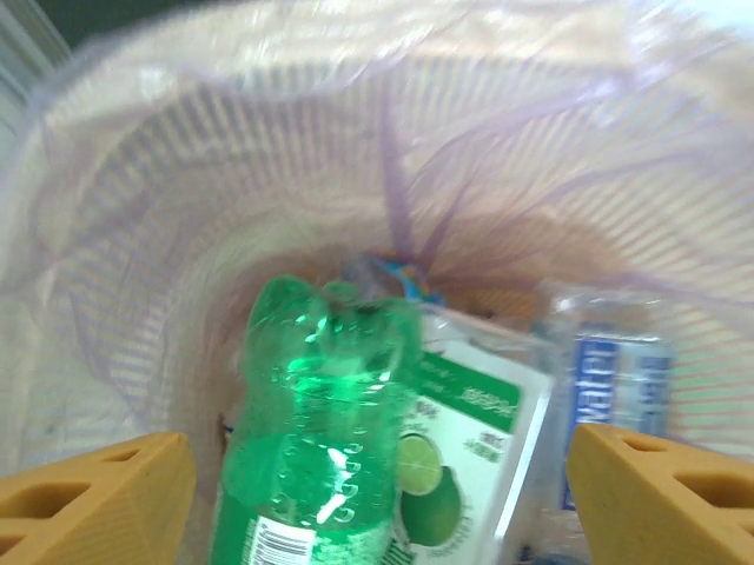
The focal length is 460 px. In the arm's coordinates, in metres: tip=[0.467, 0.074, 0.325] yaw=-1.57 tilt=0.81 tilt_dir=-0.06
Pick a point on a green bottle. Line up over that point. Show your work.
Green bottle: at (331, 358)
Going straight down, the gripper lands at: (363, 447)
Gap right in the picture ~ -0.012 m
Gap up in the picture ~ 0.027 m
Picture right, in the arm's axes = (cos(yaw), sin(yaw)) = (cos(-1.57), sin(-1.57)) = (0.001, -1.000)
Picture up, in the arm's axes = (-sin(yaw), cos(yaw)) = (1.000, 0.001)
Move = gap right * picture right + gap up * picture up = -0.012 * (0.001, -1.000) + 0.027 * (1.000, 0.001) = (0.027, 0.012) m
Goal = tip + move = (0.467, 0.074) + (0.027, 0.012) = (0.494, 0.086) m
Length of the move = sqrt(0.027**2 + 0.012**2) = 0.030 m
Lined up already (within 0.02 m)? 0.030 >= 0.02, so no
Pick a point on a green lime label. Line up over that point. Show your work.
Green lime label: at (488, 399)
Going straight down, the gripper lands at: (363, 447)
Gap right in the picture ~ 0.048 m
Gap up in the picture ~ 0.018 m
Picture right, in the arm's axes = (cos(yaw), sin(yaw)) = (cos(-1.57), sin(-1.57)) = (0.001, -1.000)
Picture up, in the arm's axes = (-sin(yaw), cos(yaw)) = (1.000, 0.001)
Move = gap right * picture right + gap up * picture up = 0.048 * (0.001, -1.000) + 0.018 * (1.000, 0.001) = (0.018, -0.048) m
Goal = tip + move = (0.467, 0.074) + (0.018, -0.048) = (0.485, 0.026) m
Length of the move = sqrt(0.018**2 + (-0.048)**2) = 0.051 m
Lined up already (within 0.02 m)? 0.051 >= 0.02, so no
